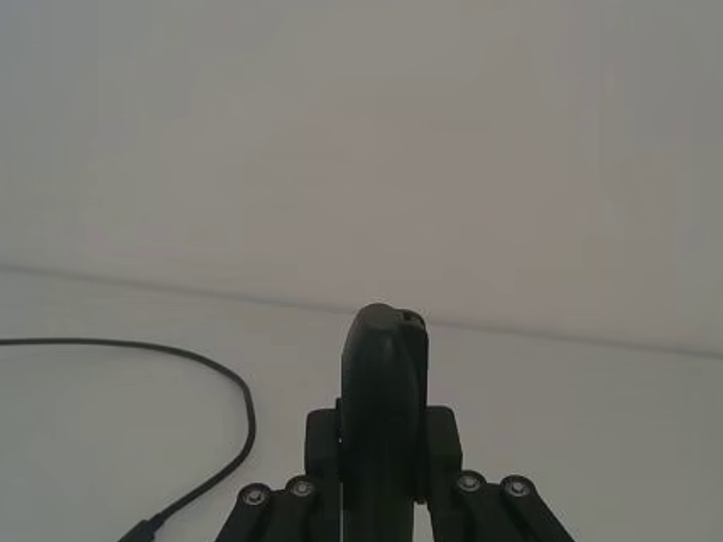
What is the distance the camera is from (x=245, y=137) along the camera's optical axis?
55.9 centimetres

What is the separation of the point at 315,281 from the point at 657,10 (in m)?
0.335

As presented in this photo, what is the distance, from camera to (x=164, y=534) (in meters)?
0.329

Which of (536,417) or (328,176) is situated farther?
(328,176)

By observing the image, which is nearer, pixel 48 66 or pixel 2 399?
pixel 2 399

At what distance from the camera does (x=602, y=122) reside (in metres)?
0.491

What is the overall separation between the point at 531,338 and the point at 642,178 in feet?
0.478

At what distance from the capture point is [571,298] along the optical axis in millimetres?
553

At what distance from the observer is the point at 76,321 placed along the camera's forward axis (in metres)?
0.527

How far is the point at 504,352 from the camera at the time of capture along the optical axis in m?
0.494

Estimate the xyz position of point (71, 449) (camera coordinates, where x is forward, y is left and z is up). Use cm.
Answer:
(38.1, 17.0, -10.5)

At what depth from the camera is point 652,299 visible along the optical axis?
0.538 meters

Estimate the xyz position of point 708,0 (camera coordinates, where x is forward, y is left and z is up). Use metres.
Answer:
(0.442, -0.226, 0.176)

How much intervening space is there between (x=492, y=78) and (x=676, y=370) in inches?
9.92

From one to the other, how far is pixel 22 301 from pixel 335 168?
0.292 meters

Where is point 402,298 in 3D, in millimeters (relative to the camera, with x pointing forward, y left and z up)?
(584, -36, -24)

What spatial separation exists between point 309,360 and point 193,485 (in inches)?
5.50

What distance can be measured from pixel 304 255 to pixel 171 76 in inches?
7.29

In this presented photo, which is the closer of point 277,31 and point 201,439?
point 201,439

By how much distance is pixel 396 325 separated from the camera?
152 millimetres

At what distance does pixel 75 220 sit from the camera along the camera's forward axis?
2.060ft
